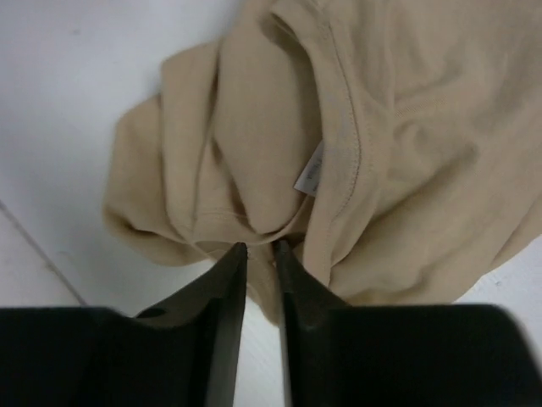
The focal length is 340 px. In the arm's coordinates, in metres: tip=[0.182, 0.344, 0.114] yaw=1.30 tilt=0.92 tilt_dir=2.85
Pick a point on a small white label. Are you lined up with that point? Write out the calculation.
Small white label: pixel (307, 182)
Going straight down, the gripper lands at: (261, 242)
Error right in the image ≈ 0.025 m
Error up in the image ≈ 0.033 m
Image right, in the arm's axes = (cos(yaw), sin(yaw)) = (cos(1.30), sin(1.30)) = (0.267, 0.964)
Image up, in the arm's axes = (-sin(yaw), cos(yaw)) = (-0.964, 0.267)
Move = error right · image right + error up · image up = 0.025 · (0.267, 0.964) + 0.033 · (-0.964, 0.267) = (-0.025, 0.033) m
New position = tip + move = (0.182, 0.344) + (-0.025, 0.033) = (0.157, 0.377) m
Length of the move = √((-0.025)² + 0.033²) = 0.041 m
Lined up (within 0.02 m)? 0.041 ≥ 0.02, so no
